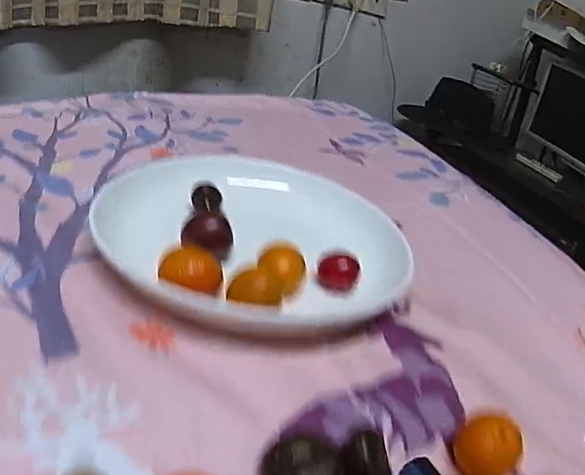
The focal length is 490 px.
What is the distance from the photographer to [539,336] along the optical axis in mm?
391

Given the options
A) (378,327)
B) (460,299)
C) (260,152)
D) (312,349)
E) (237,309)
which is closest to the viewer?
(237,309)

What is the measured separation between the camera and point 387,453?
0.253 meters

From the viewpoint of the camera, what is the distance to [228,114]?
2.304 ft

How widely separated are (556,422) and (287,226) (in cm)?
28.2

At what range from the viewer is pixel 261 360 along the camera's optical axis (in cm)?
29.4

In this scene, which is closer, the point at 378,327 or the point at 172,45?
the point at 378,327

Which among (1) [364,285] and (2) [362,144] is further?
(2) [362,144]

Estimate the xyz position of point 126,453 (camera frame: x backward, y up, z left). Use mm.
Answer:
(-214, -105, 80)

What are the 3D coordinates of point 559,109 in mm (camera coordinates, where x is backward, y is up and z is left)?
(-1438, 456, -900)

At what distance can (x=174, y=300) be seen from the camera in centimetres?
28.1

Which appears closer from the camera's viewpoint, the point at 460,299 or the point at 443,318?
the point at 443,318

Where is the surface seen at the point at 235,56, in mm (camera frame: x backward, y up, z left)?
(-1183, 462, 126)

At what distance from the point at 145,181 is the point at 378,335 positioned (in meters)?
0.239

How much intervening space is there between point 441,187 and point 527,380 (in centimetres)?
32.2

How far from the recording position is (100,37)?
98.9 centimetres

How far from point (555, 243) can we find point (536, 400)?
0.859 metres

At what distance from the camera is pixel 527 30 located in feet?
4.565

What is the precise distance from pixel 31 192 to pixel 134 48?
759mm

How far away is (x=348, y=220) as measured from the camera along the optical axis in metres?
0.457

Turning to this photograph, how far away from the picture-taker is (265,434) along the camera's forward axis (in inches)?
9.68

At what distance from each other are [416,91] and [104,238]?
4.473ft

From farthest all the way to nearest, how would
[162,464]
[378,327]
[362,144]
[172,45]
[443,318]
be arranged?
[172,45] → [362,144] → [443,318] → [378,327] → [162,464]
